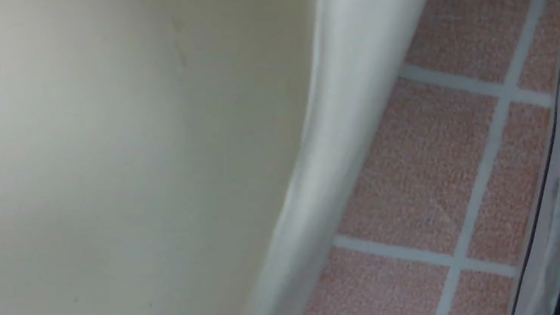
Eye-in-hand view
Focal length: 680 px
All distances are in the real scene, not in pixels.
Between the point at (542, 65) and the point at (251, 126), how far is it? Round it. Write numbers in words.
Six centimetres.

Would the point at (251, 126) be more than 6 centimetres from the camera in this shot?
Yes.

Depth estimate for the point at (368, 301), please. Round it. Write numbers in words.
Sixteen centimetres.

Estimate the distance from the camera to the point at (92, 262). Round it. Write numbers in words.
Fourteen centimetres.

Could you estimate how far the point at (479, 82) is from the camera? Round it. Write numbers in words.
Fourteen centimetres.

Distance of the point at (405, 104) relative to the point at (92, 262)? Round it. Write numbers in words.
Seven centimetres.

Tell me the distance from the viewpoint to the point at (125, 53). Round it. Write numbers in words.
Thirteen centimetres.

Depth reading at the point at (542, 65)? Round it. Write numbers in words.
Fourteen centimetres.

